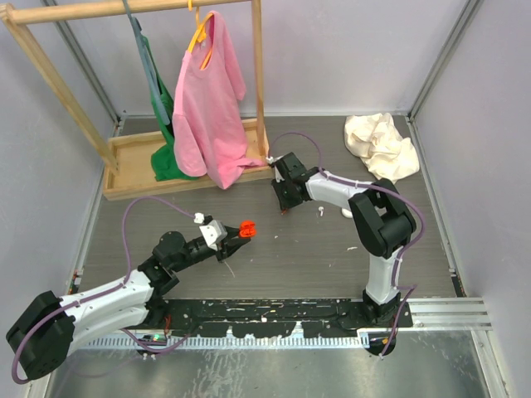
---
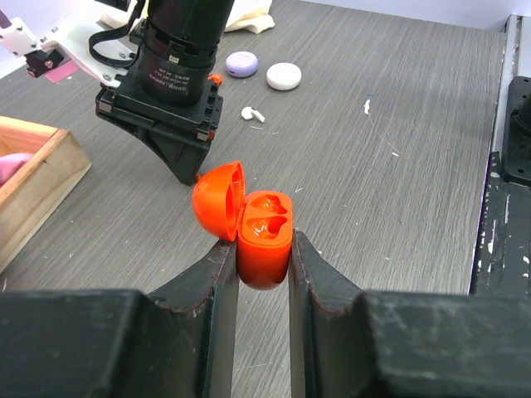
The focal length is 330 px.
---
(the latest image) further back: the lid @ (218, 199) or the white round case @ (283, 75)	the white round case
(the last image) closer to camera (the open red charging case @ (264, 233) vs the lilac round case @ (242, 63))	the open red charging case
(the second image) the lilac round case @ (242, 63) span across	4.9 cm
